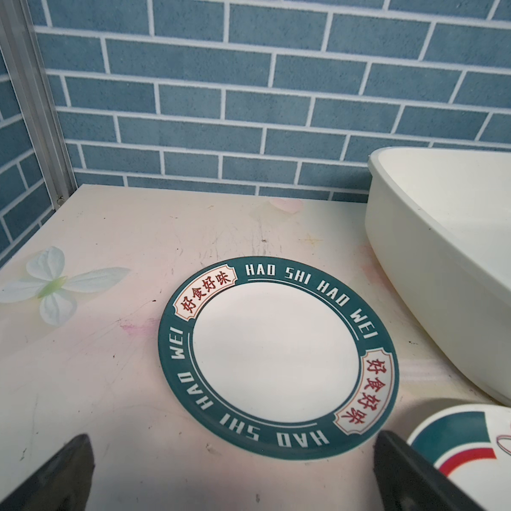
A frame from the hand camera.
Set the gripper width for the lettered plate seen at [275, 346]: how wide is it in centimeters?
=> 17.7
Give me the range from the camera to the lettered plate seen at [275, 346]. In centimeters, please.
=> 23.8
